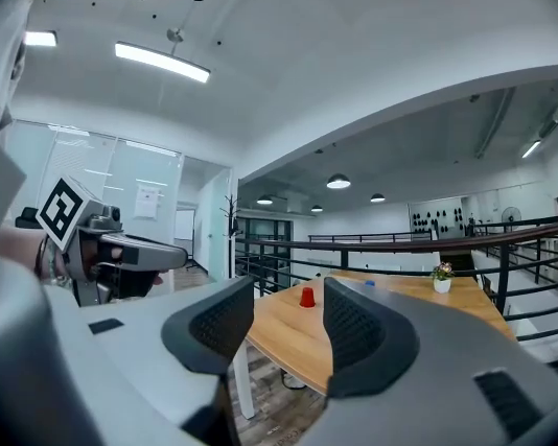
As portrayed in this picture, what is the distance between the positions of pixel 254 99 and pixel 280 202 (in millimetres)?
4254

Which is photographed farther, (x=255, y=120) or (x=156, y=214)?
(x=255, y=120)

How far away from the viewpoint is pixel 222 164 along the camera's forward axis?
8.845 feet

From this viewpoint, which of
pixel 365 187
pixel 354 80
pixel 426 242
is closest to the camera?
pixel 426 242

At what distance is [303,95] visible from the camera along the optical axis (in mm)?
1765

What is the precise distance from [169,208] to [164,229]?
1.063ft

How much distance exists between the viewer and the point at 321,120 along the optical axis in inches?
59.62

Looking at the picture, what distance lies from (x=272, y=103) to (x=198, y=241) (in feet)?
13.423

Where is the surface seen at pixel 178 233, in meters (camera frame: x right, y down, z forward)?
(-3.003, 0.364, 4.344)

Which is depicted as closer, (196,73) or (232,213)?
(196,73)

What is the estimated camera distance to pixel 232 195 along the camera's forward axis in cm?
278.9

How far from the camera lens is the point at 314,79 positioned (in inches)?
63.31

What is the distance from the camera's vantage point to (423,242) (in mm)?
875

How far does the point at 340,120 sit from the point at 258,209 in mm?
4984

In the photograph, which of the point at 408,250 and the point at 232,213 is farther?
the point at 232,213

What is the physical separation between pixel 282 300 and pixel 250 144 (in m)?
2.891

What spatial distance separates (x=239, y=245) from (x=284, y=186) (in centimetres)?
298.0

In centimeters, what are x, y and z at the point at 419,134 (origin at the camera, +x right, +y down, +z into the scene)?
(335.8, -203.5, 261.2)

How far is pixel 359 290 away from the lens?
74mm

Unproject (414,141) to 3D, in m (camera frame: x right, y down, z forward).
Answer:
(3.444, -1.990, 2.907)

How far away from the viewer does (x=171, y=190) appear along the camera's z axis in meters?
2.183

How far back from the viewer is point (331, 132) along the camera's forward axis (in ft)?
4.617

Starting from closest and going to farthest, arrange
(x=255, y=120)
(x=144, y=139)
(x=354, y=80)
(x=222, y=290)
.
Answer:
1. (x=222, y=290)
2. (x=354, y=80)
3. (x=144, y=139)
4. (x=255, y=120)
